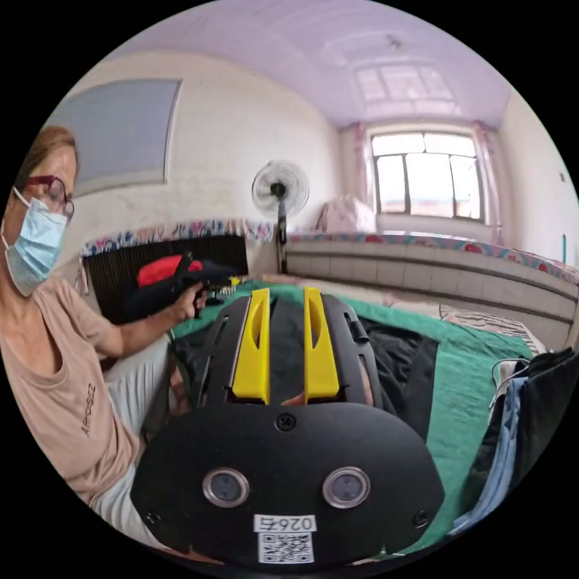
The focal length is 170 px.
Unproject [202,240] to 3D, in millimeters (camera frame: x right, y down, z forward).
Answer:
(-842, -501, 1425)

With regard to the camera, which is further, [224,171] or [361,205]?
[361,205]

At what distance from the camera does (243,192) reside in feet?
5.820

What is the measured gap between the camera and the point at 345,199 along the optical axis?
8.812ft

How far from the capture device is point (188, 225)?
4.231 feet

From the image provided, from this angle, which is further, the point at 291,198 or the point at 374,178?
the point at 374,178

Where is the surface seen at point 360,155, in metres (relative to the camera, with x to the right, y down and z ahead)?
(1.482, -2.990, 2.795)

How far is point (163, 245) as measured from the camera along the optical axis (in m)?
1.164

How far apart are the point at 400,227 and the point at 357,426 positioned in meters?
3.871

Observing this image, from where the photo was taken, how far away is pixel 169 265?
2.885ft

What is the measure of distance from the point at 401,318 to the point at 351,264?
110.3 centimetres

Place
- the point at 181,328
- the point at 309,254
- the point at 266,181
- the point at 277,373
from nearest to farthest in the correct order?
the point at 277,373, the point at 181,328, the point at 266,181, the point at 309,254

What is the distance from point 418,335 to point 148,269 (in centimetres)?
142.4

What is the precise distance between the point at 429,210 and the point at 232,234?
362.5 cm

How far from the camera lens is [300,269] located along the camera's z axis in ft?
7.157

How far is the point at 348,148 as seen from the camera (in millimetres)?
2919

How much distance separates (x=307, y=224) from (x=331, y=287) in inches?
74.24

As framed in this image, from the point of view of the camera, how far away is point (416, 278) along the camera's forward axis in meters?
1.306

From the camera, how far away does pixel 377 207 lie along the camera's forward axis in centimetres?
320.3

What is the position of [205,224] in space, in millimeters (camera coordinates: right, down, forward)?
(-815, -656, 1406)

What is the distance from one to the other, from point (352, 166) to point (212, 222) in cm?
343.6

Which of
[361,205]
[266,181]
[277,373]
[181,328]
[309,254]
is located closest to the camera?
[277,373]

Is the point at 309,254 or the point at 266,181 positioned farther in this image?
the point at 309,254
